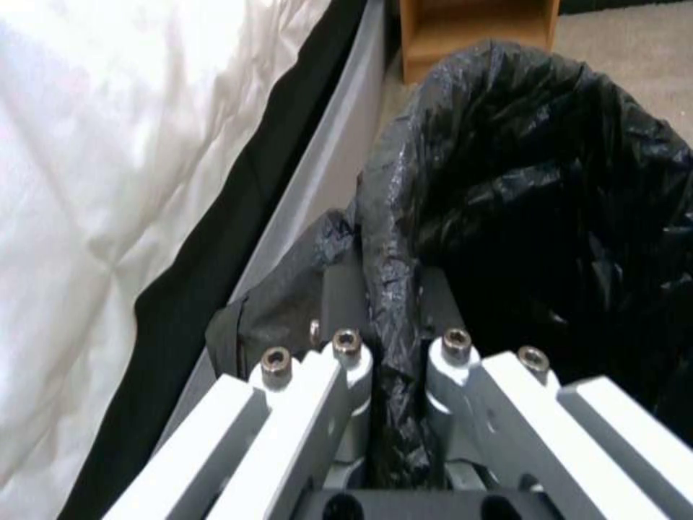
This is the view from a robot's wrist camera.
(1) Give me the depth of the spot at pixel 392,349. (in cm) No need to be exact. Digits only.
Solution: 9
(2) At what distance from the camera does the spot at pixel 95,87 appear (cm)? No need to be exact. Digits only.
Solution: 23
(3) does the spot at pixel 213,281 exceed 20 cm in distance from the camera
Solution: Yes.
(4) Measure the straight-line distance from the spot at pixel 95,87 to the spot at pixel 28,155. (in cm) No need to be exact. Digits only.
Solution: 6
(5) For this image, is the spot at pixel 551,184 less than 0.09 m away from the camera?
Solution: No.
